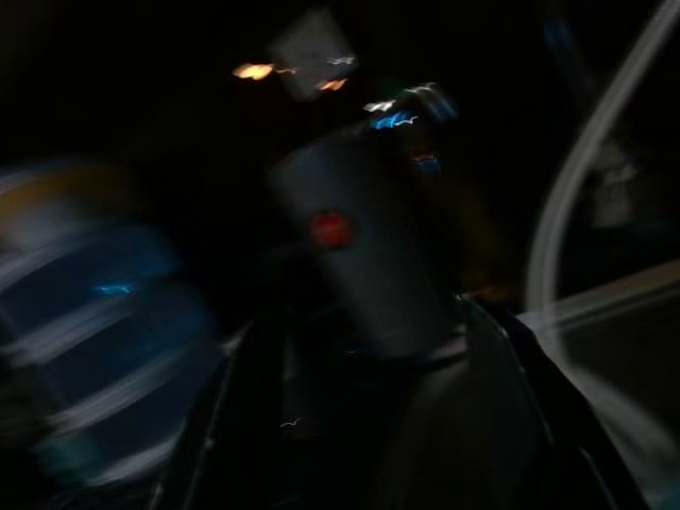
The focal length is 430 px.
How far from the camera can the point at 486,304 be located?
0.318ft

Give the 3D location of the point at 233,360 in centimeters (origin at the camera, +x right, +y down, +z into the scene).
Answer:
(-2.1, 2.2, 8.5)

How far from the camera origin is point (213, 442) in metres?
0.067

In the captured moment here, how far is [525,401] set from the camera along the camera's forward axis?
0.072 m

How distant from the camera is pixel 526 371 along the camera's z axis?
75 mm

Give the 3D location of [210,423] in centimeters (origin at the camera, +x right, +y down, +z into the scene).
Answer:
(-2.1, 2.8, 6.9)

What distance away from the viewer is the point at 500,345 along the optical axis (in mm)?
84

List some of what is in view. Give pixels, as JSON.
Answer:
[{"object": "dark grey cup", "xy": [357, 250]}]

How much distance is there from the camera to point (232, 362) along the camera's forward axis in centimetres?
8.5

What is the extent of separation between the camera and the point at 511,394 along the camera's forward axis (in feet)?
0.252

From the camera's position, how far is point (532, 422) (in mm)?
69
